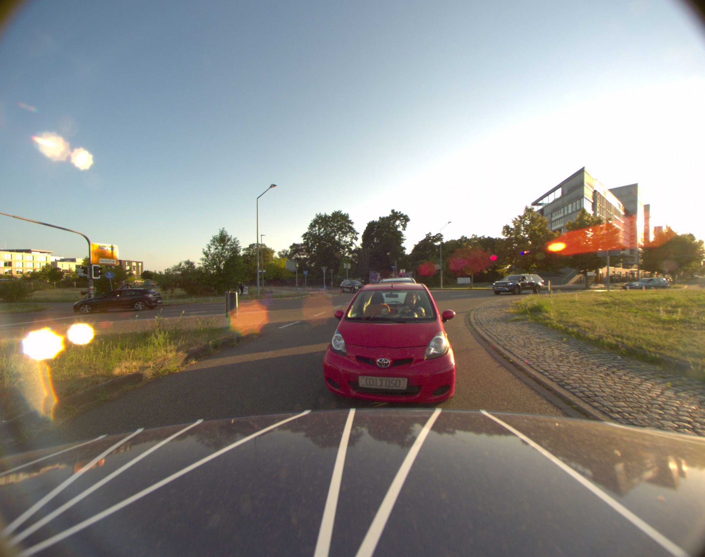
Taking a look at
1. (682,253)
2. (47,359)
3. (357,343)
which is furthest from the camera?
(682,253)

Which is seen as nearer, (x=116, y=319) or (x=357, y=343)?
(x=357, y=343)

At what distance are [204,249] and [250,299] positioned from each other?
11350 mm

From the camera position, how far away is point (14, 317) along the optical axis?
14947mm

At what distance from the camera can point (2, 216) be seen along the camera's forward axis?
13471mm

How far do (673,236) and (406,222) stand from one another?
172 ft

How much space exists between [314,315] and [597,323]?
33.4 feet

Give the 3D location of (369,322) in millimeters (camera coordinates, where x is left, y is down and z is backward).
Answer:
(-309, 792, -4603)

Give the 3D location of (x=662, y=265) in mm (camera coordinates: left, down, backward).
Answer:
(-54433, -2344, -44560)

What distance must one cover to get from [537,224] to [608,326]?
4081 centimetres

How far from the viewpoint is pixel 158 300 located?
16.5m

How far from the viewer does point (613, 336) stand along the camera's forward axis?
5.67 m

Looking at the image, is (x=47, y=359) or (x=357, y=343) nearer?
(x=357, y=343)

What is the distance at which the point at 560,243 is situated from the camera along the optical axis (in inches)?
1510

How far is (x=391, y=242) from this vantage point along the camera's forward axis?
4824 centimetres

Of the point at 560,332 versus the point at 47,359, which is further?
the point at 560,332

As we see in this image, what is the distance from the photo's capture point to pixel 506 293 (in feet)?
75.8

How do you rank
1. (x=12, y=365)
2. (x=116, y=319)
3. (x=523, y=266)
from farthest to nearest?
(x=523, y=266) → (x=116, y=319) → (x=12, y=365)

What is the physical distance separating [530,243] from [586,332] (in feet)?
141

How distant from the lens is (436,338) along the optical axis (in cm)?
318

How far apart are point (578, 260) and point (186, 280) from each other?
182 ft

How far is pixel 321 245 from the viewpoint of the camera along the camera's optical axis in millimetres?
66452

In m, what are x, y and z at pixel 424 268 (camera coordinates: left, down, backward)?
(-15.69, -2.17, -55.66)
